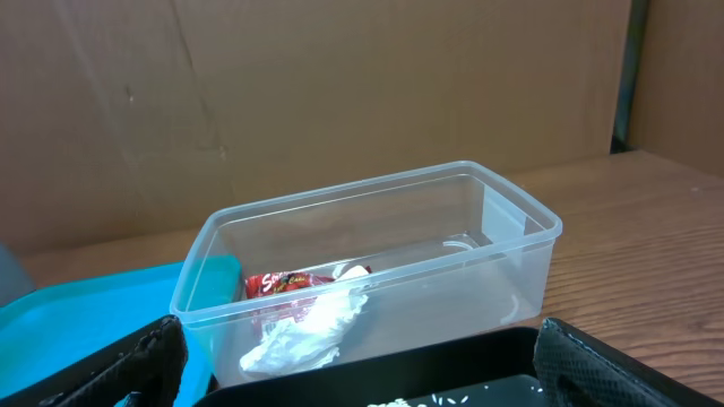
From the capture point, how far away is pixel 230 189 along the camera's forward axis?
608mm

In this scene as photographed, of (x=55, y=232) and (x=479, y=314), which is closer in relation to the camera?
(x=479, y=314)

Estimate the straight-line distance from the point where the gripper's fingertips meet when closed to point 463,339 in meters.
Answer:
0.20

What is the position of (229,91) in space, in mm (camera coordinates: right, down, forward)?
(-193, -165, 544)

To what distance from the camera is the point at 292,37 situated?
522 mm

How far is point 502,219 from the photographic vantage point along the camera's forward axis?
388 millimetres

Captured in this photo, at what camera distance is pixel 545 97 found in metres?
0.59

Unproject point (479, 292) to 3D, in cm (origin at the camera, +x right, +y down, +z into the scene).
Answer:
(10.0, 7.5, 30.4)

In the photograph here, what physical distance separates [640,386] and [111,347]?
0.10m

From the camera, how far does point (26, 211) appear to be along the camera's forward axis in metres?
0.59

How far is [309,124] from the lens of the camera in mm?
576

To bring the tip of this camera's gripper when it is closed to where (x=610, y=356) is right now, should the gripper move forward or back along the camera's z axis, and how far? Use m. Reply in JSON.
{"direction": "back", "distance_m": 0.025}

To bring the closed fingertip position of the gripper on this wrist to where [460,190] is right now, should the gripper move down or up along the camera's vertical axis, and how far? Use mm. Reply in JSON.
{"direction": "up", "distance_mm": 49}

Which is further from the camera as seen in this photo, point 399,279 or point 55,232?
point 55,232

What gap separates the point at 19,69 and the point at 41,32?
64mm

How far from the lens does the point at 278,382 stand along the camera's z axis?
267 millimetres

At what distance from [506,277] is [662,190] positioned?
0.37m

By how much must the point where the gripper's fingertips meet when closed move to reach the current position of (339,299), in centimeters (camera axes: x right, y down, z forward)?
(-1.4, 3.9, 18.4)

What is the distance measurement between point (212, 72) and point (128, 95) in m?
0.13

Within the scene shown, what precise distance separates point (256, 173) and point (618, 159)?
1.993 feet

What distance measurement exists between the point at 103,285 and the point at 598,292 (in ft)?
1.91

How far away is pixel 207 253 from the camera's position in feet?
1.19

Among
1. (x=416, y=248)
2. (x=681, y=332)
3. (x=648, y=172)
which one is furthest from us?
(x=648, y=172)

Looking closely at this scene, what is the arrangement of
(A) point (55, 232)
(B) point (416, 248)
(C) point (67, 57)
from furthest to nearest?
(A) point (55, 232), (C) point (67, 57), (B) point (416, 248)

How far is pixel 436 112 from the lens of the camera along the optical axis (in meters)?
0.59

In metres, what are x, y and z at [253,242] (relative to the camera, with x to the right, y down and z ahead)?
(-0.124, 0.048, 0.433)

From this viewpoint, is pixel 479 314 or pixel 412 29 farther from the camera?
pixel 412 29
